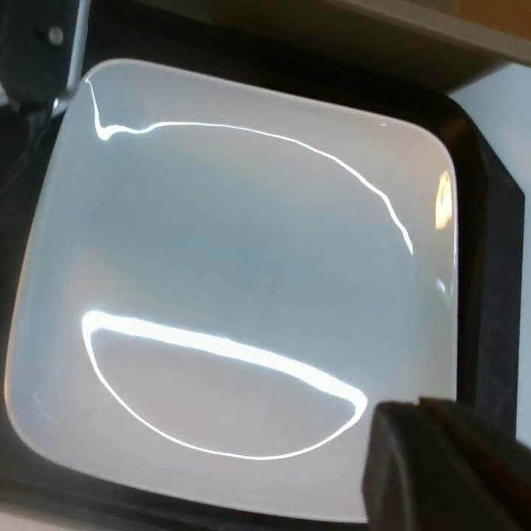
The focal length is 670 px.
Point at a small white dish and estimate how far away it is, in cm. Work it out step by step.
Position in the image: (236, 303)
Edges: (27, 249), (456, 346)
Apparent size = sqrt((456 - 27)**2 + (346 - 249)**2) = 440 px
Physical size ~ 24.1 cm
Depth = focal length * physical size / apparent size = 670 * 24.1 / 440 = 36.7 cm
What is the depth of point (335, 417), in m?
0.361
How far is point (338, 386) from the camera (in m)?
0.366
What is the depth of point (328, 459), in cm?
35.3
